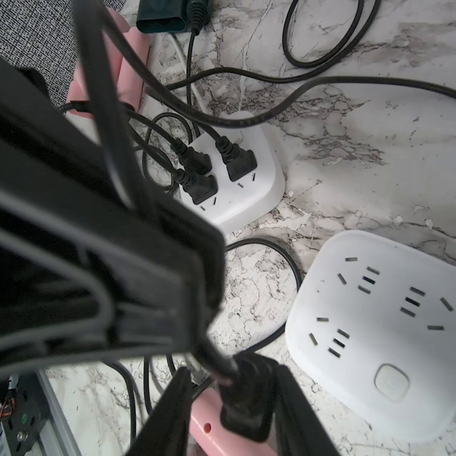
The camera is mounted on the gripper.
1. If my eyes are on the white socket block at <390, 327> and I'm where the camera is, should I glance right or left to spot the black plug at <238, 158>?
Left.
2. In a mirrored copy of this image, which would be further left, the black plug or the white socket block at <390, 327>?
The white socket block.
